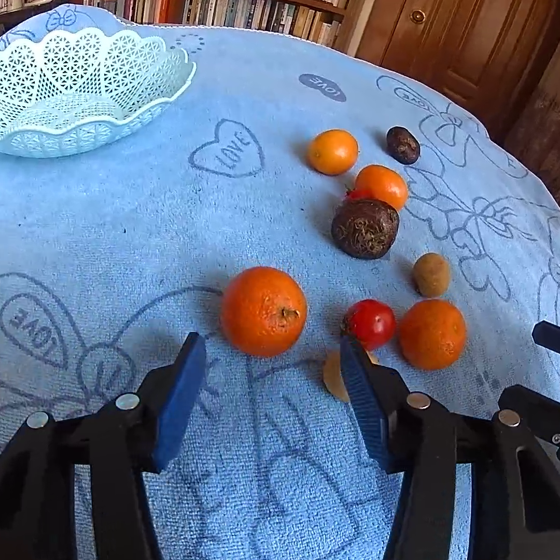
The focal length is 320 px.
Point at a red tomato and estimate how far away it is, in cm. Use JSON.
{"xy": [370, 319], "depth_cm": 14.5}
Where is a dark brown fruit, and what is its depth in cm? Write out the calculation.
Location: (364, 226)
Edges: (357, 257), (371, 199)
Apparent size = sqrt((371 - 357)**2 + (257 - 199)**2) = 60 px
Real size ~ 3.7 cm
Depth = focal length * real size / apparent size = 320 * 3.7 / 60 = 19.7 cm
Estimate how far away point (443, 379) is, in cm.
15.4
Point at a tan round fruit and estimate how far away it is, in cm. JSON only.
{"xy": [430, 273], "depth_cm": 18.2}
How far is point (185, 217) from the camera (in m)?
0.185
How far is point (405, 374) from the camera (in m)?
0.152
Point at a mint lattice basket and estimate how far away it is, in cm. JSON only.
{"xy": [61, 95], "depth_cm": 23.2}
